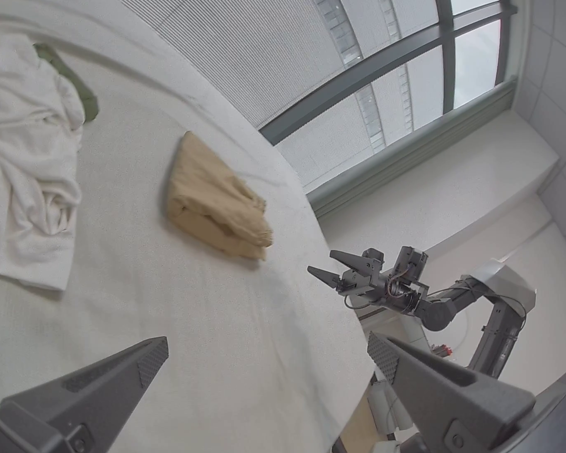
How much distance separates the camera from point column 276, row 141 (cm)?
Its depth is about 141.0 centimeters.

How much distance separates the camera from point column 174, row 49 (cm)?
Its depth is about 70.1 centimeters.

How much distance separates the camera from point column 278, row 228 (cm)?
Its depth is about 68.4 centimeters.

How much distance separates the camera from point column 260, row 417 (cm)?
Its depth is about 24.7 centimeters.

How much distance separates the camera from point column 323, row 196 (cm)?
Its depth is about 194.0 centimeters.

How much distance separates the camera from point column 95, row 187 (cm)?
Its depth is about 20.3 centimeters.

